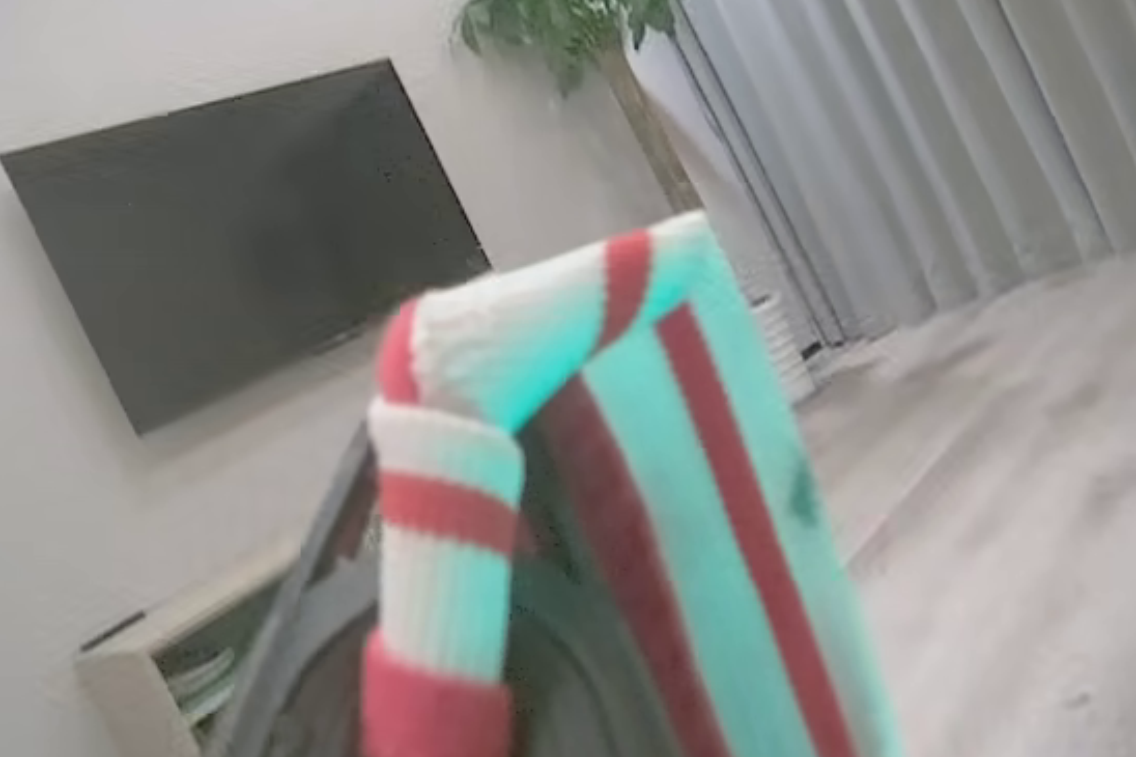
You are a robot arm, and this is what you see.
Please work out how wide the TV is.
1) 2.4 ft 2) 1.3 ft
1)
